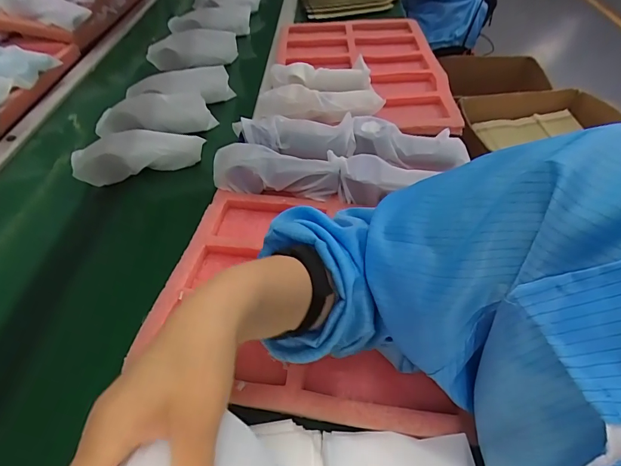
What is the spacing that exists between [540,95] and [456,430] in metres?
1.181

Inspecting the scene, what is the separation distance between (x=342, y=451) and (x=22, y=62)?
83.6cm

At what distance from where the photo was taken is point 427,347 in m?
0.286

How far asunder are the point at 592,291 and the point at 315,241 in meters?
0.189

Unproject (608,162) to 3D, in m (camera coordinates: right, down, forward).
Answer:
(0.148, -0.035, 0.194)

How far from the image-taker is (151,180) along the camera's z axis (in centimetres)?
62.5

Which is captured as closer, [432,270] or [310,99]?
[432,270]

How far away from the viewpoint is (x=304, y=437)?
0.343m

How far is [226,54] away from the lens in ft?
2.716

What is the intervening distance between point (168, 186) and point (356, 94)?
13.53 inches

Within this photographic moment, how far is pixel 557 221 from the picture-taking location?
19.8 centimetres

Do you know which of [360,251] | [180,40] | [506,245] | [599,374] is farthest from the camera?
[180,40]

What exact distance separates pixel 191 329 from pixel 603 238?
0.211 m

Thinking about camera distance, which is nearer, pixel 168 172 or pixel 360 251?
pixel 360 251

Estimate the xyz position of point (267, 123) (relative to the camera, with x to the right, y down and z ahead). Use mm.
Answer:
(-62, -155, 558)

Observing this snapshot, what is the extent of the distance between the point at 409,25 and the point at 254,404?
3.044ft

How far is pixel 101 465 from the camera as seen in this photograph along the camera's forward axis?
189 mm

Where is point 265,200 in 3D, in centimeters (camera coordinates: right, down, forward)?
(-6.1, -4.4, 52.6)

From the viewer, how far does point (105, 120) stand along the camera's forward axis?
651mm

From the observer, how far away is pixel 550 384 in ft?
0.682

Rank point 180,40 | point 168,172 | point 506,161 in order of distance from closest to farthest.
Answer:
point 506,161 < point 168,172 < point 180,40

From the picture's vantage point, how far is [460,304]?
0.255 metres

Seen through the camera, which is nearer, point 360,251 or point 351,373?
point 360,251
